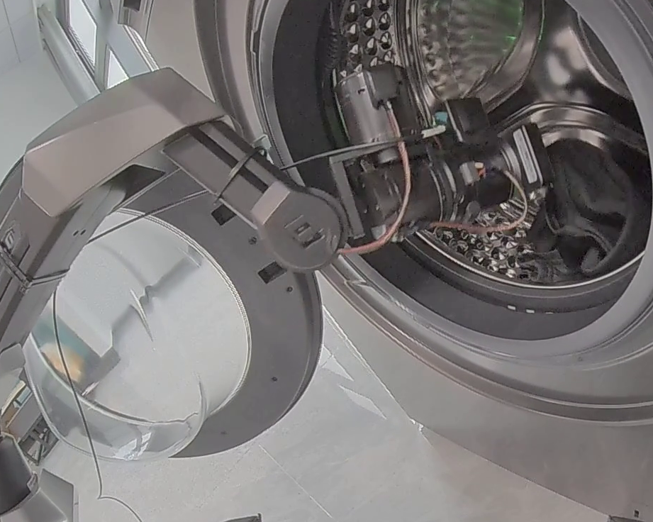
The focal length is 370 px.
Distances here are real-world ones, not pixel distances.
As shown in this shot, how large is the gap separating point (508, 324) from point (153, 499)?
115.9 centimetres

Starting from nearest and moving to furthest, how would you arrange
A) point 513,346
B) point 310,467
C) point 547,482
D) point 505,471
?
point 513,346
point 547,482
point 505,471
point 310,467

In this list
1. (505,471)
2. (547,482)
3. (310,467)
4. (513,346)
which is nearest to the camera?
(513,346)

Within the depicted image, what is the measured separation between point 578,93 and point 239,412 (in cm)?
58.3

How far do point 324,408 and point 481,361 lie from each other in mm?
601

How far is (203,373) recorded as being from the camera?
0.43 meters

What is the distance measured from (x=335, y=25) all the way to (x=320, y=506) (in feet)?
2.37

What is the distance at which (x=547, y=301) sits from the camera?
0.910ft

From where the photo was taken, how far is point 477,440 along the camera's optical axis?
453mm

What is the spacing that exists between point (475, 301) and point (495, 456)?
11.13 inches

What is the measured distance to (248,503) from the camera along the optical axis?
0.72 metres

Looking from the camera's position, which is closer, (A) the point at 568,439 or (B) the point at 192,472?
(A) the point at 568,439

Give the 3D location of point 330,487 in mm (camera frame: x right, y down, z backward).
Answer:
(-11, 433, -634)

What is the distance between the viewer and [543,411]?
10.73 inches

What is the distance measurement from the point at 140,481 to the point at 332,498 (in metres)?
0.85

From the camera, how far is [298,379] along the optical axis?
18.01 inches

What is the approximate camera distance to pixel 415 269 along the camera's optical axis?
0.38 meters

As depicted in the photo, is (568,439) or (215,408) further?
(215,408)

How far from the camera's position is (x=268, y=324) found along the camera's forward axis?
42.6 centimetres

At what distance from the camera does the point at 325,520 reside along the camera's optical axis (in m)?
0.57

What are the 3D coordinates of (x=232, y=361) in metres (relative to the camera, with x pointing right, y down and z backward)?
(-0.118, 0.118, -0.444)

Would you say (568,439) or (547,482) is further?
(547,482)

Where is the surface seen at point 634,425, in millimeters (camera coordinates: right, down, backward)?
(221, 115, -187)
